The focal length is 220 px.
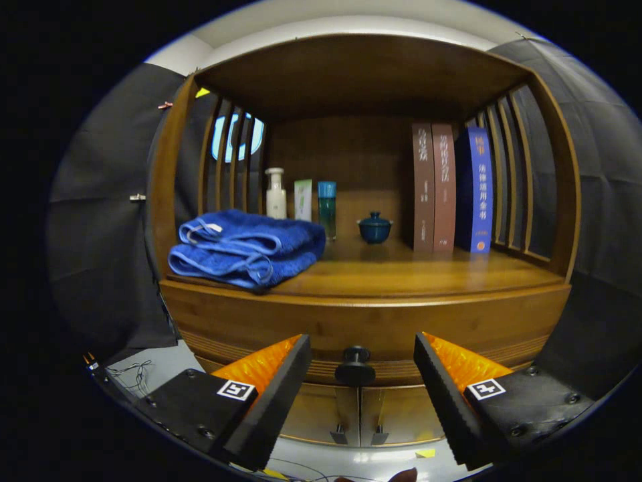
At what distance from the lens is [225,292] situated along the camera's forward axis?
21.1cm

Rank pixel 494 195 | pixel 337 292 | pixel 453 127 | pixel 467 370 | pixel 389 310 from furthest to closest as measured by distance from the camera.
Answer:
1. pixel 453 127
2. pixel 494 195
3. pixel 337 292
4. pixel 389 310
5. pixel 467 370

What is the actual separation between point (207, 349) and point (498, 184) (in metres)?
0.569

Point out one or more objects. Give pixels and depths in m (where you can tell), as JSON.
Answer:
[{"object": "teal bottle", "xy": [328, 207], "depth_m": 0.439}, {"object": "white bottle", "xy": [275, 195], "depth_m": 0.449}, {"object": "countertop", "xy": [400, 274], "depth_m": 0.241}, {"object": "pale box", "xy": [303, 200], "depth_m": 0.449}, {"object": "small lidded blue pot", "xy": [374, 228], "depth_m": 0.400}, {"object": "dark round knob", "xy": [354, 364]}]

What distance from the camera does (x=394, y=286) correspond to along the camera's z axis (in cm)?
20.4

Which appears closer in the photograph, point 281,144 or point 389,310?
point 389,310

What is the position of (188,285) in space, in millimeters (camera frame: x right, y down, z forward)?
(-166, 58, 228)

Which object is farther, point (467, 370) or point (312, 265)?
point (312, 265)

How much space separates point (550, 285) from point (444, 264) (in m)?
0.154

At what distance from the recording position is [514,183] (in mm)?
247

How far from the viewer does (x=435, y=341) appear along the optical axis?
110mm

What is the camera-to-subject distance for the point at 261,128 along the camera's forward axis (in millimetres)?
513

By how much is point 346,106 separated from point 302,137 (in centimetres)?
14.8

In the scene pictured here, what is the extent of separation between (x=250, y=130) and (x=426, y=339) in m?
0.557

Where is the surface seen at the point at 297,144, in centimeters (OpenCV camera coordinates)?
(-7.2, -28.8, 52.3)

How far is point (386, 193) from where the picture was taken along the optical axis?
49.8 cm

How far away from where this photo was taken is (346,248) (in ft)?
1.313

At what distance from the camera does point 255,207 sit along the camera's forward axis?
520mm
